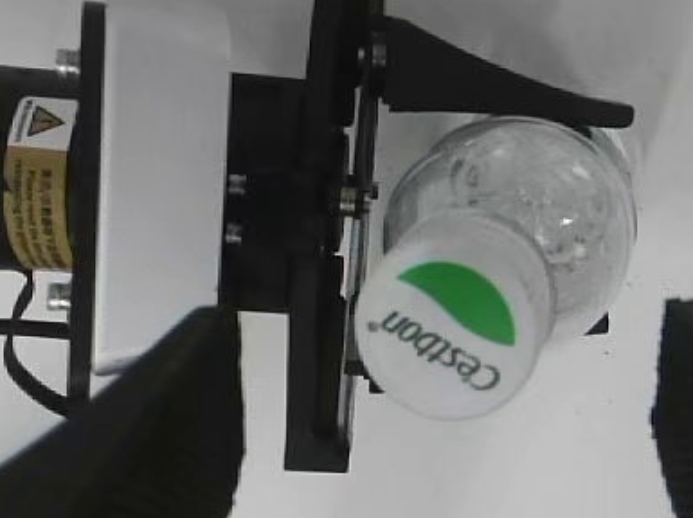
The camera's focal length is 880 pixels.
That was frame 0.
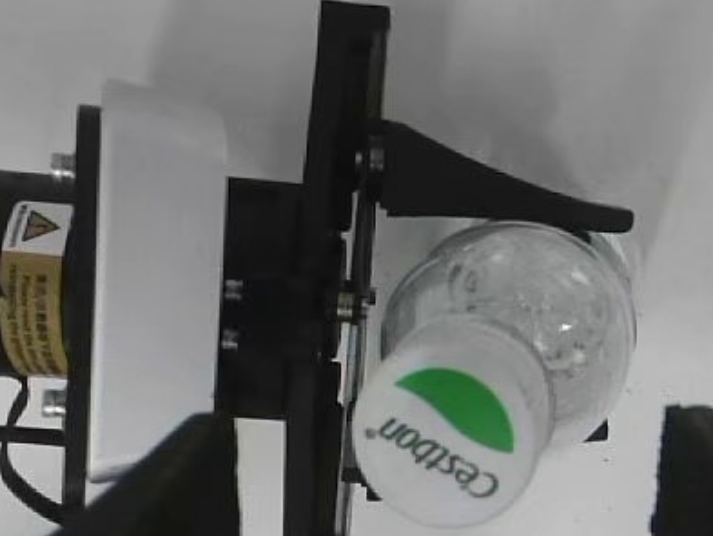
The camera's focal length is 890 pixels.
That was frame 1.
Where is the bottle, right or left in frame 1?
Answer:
Right
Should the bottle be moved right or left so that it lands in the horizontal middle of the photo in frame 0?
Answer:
Left
